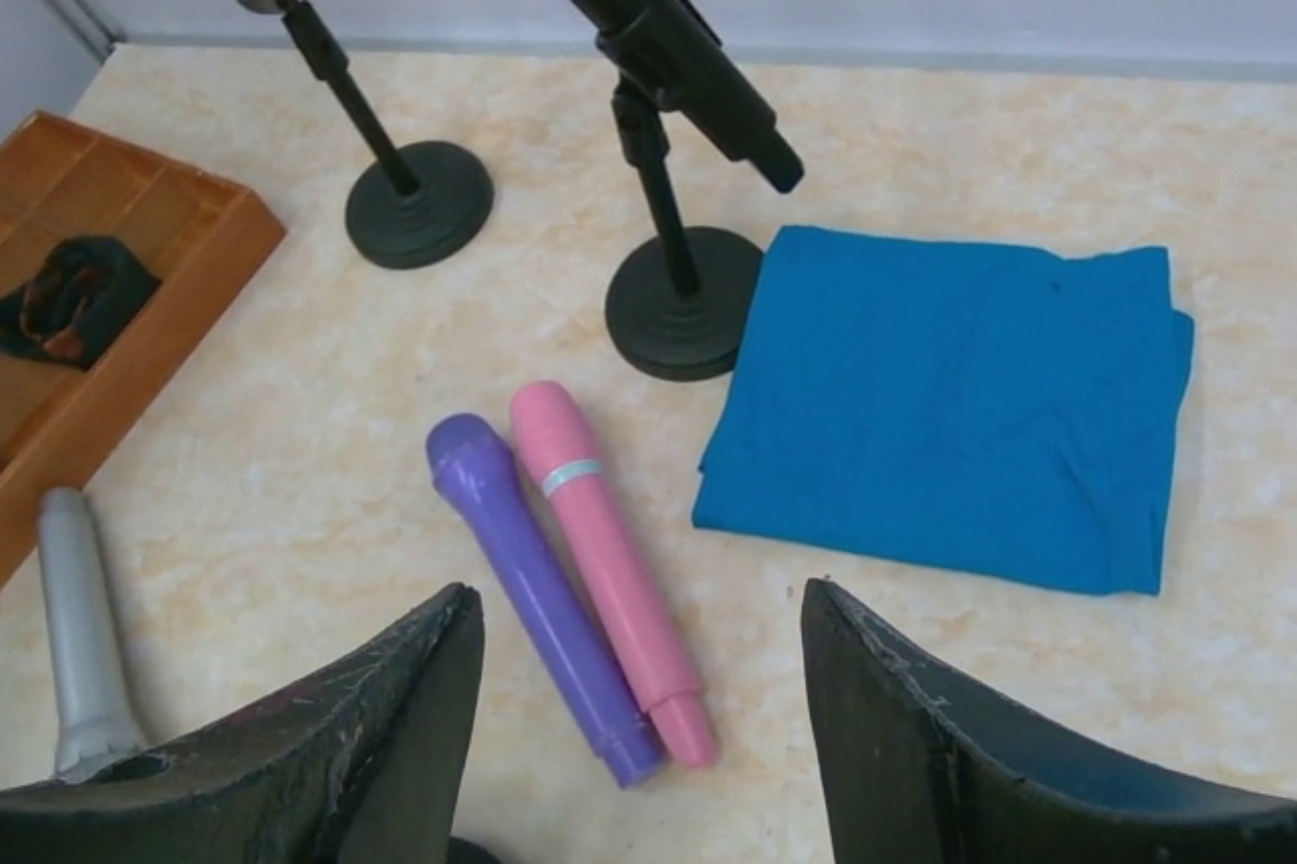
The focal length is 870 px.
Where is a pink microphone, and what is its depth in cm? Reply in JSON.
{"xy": [607, 560], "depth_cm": 46.6}
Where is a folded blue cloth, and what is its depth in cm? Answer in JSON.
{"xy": [961, 401], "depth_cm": 48.4}
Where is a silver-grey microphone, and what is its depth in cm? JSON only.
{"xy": [75, 633], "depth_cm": 50.8}
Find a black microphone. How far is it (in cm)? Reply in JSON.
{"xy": [687, 67], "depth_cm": 38.6}
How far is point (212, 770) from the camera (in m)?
0.071
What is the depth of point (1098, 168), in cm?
55.6
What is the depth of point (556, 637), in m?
0.455
